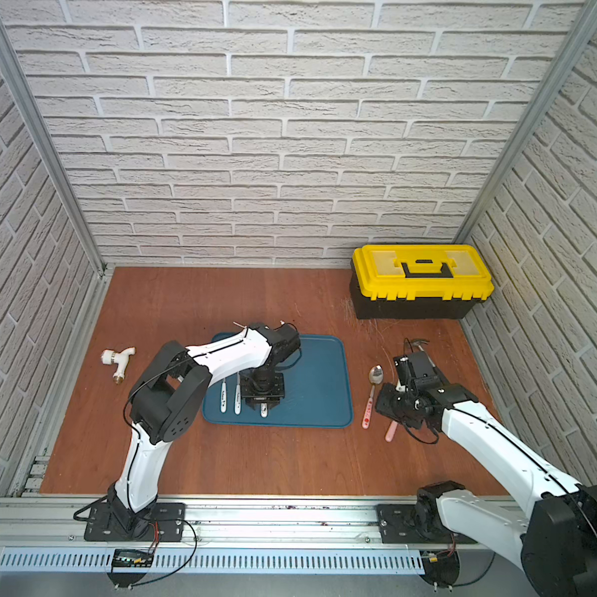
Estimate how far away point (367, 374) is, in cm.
97.2
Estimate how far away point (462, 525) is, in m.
0.59
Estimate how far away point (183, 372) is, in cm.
56.6
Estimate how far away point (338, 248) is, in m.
1.21
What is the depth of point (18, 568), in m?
1.30
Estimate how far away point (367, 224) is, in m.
1.14
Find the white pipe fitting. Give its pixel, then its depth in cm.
(108, 356), 97.3 cm
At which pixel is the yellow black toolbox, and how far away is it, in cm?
(390, 281), 97.2 cm
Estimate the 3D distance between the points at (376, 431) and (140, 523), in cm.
56.4
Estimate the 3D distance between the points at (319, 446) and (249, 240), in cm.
65.7
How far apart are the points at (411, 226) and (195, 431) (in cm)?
89.0
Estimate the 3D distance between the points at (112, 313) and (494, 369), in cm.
113.0
